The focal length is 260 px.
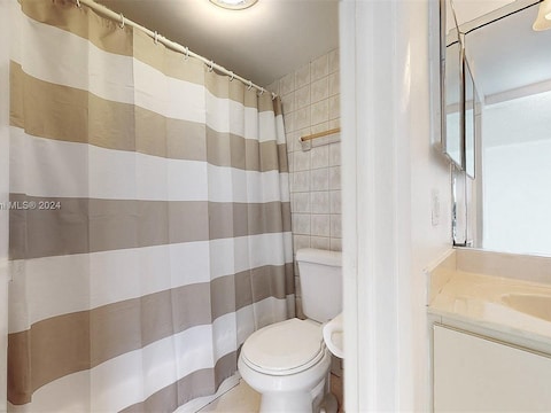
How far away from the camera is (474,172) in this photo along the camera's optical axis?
1.08 metres

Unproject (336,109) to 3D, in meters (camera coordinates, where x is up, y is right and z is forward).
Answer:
(0.57, 0.37, 1.54)

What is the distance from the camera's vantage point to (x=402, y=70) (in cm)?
52

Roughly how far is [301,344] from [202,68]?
143cm

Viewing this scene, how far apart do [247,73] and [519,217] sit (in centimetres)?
168

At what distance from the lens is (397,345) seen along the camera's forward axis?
1.67 feet

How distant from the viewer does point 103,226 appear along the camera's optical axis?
1027 millimetres

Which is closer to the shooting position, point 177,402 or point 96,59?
point 96,59

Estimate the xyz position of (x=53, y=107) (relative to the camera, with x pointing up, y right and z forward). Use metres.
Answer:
(0.34, -0.76, 0.92)

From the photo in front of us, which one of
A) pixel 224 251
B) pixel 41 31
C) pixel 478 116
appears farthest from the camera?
pixel 224 251

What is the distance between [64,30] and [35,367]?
1.14 meters

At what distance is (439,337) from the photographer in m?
0.66

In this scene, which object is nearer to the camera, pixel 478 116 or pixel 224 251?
pixel 478 116

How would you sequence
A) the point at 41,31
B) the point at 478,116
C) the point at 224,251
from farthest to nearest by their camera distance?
the point at 224,251, the point at 478,116, the point at 41,31

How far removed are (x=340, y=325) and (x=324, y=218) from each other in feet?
2.86

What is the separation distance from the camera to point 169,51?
1.25 meters

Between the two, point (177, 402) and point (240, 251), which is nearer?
point (177, 402)

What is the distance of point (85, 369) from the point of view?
38.4 inches

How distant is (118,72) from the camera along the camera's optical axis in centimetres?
108

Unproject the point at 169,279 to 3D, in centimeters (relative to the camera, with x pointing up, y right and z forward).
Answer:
(-33, -48, 121)

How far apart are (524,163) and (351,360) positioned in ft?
3.40

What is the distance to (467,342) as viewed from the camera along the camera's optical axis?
614 millimetres

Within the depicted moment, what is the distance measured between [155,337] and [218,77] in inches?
52.8
